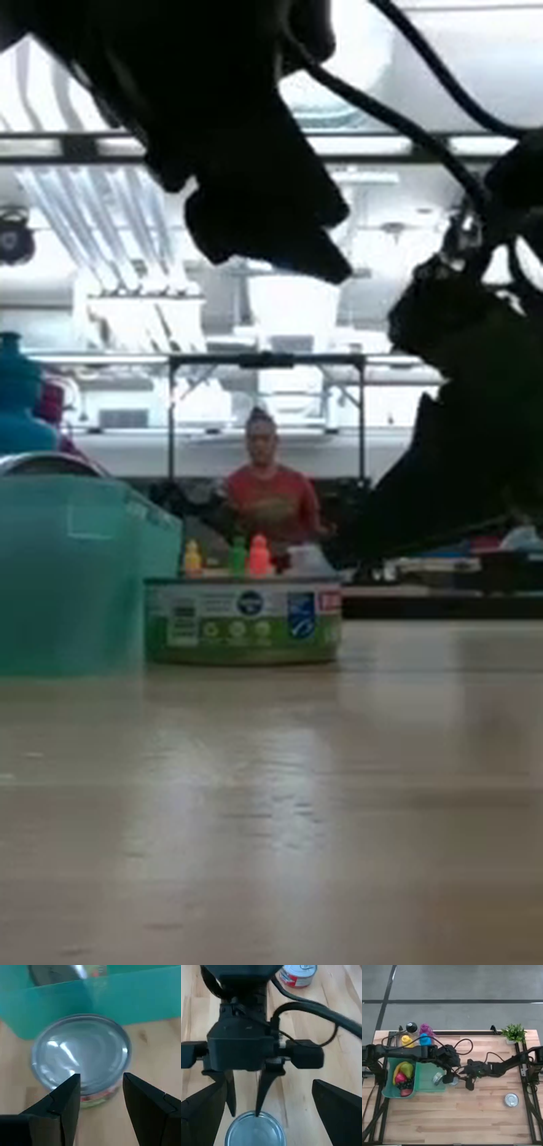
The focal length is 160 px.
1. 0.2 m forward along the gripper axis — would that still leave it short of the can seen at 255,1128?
no
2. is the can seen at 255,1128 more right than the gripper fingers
no
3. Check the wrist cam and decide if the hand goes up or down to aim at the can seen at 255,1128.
Down.
